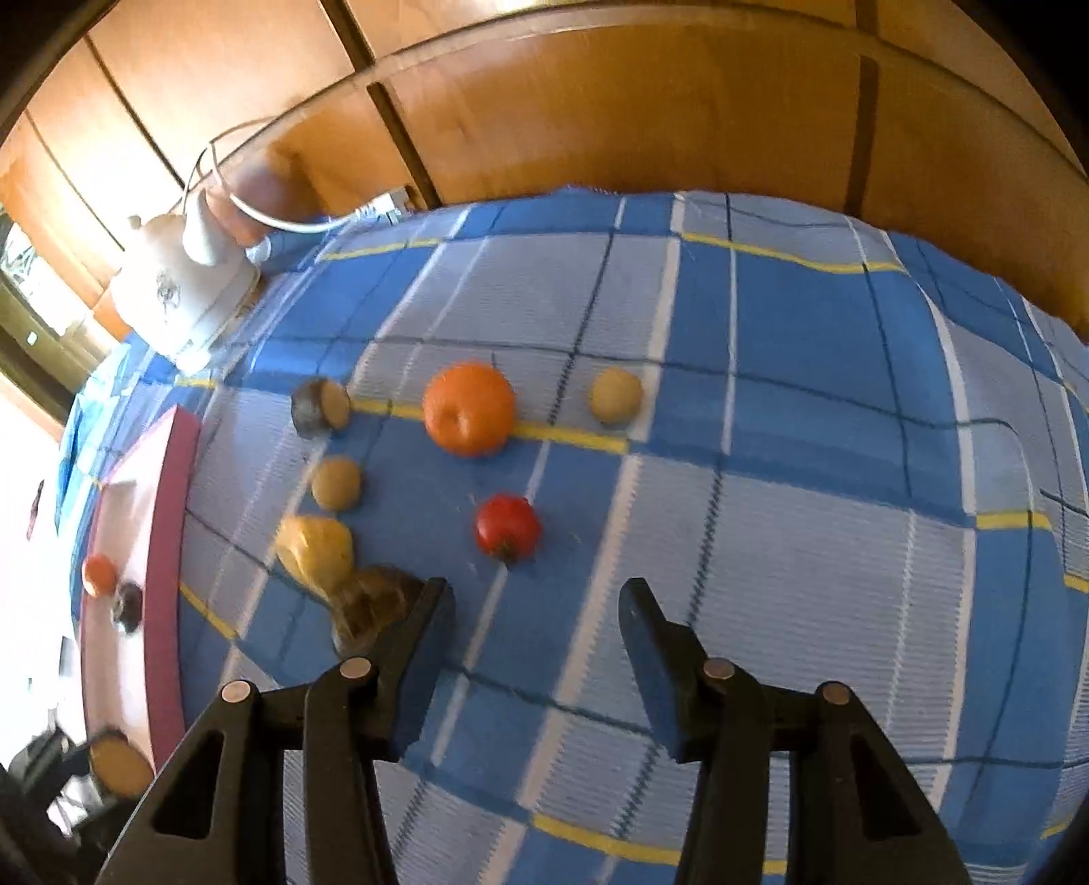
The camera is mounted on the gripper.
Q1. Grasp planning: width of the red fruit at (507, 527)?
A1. Roughly 2.7 cm

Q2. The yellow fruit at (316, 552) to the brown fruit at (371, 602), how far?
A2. Roughly 3.7 cm

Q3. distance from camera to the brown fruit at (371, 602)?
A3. Roughly 14.9 cm

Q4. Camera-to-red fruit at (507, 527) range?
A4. Roughly 15.4 cm

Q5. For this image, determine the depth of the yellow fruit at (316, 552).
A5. Roughly 16.1 cm

